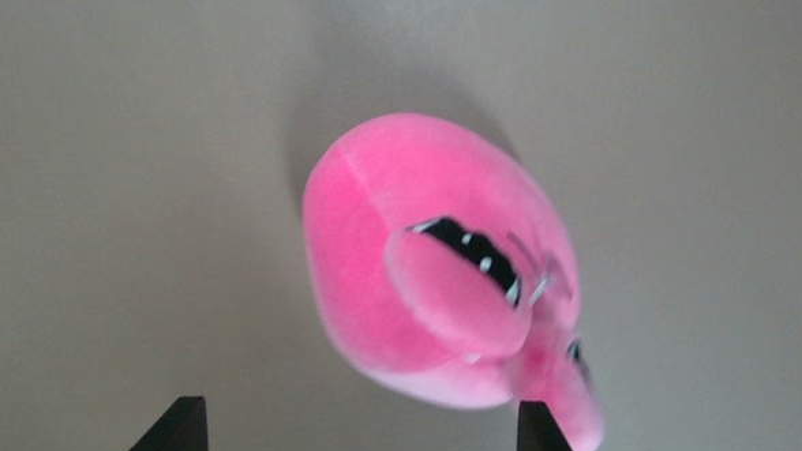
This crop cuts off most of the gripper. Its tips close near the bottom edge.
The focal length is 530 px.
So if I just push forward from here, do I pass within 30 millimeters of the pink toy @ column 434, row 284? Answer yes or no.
no
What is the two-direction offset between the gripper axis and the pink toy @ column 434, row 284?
right by 23 millimeters, up by 45 millimeters
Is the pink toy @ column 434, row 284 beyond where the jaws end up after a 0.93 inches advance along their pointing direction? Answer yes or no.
no
